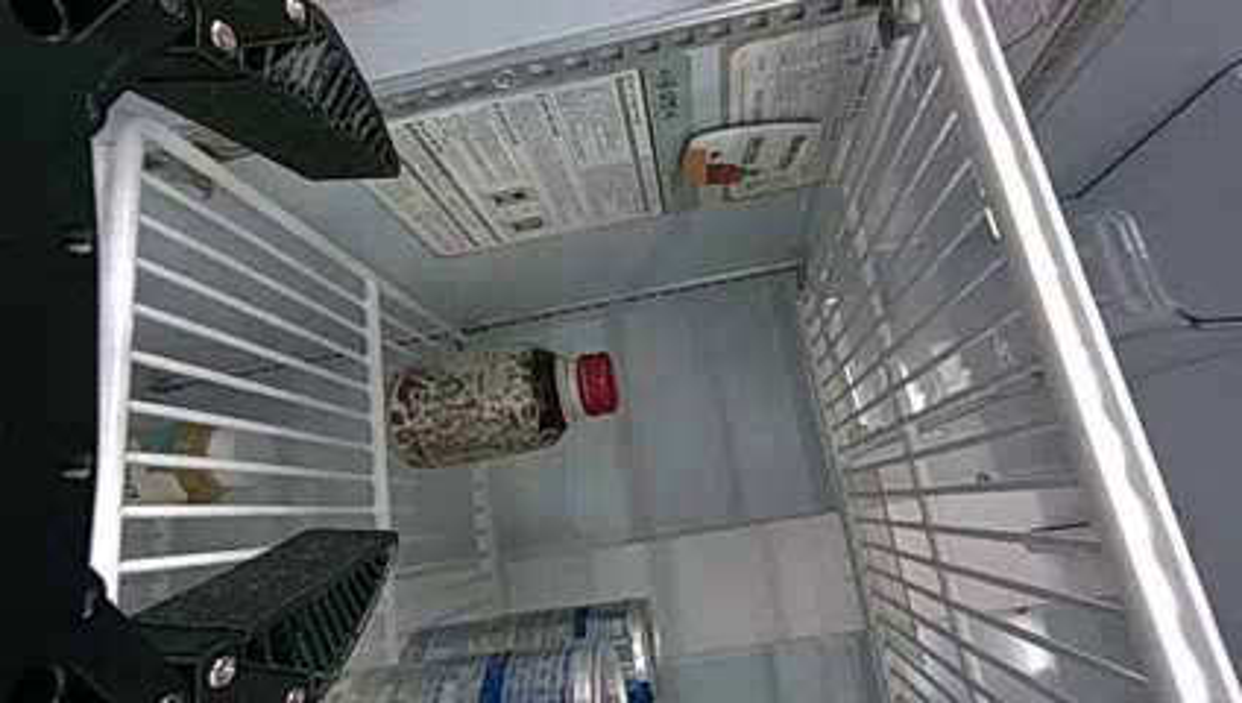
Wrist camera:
Query: Edge to edge, how wide is the red-capped bottle @ (493, 402) (centimetres)? Just the number.
Result: 5.7
Query: How much does the red-capped bottle @ (493, 402) measure along its longest side (centimetres)? Just the number.
Result: 12.9
